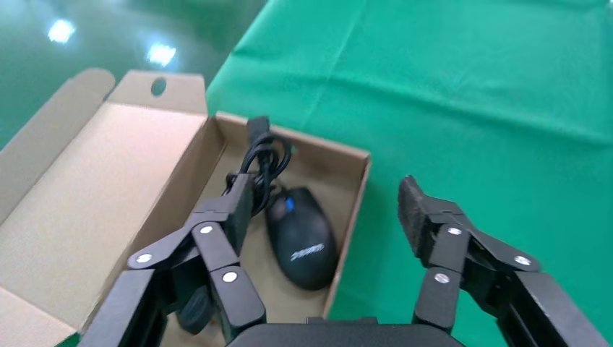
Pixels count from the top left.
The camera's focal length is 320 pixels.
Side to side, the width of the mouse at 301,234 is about 2.4 inches.
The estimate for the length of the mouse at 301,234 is 4.2 inches.
